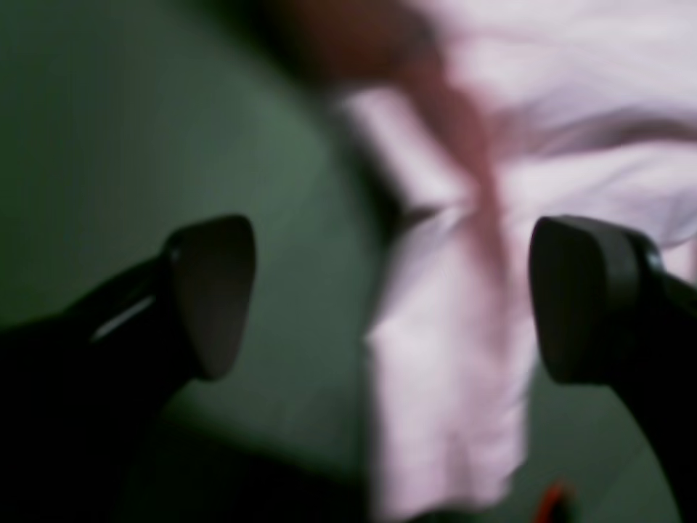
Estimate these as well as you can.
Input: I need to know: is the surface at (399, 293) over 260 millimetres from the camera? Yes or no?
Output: No.
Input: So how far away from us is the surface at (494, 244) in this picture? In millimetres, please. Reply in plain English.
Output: 212 millimetres from the camera.
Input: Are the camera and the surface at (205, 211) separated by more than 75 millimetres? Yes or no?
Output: Yes.
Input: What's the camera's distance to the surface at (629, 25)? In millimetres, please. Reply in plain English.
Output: Roughly 254 millimetres.
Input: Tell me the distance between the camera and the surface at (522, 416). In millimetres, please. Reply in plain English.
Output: I'd estimate 229 millimetres.
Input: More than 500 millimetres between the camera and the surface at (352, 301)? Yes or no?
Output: No.
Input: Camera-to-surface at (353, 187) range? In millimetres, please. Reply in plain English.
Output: Approximately 206 millimetres.
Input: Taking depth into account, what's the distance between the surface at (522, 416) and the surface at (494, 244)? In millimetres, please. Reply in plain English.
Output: roughly 109 millimetres
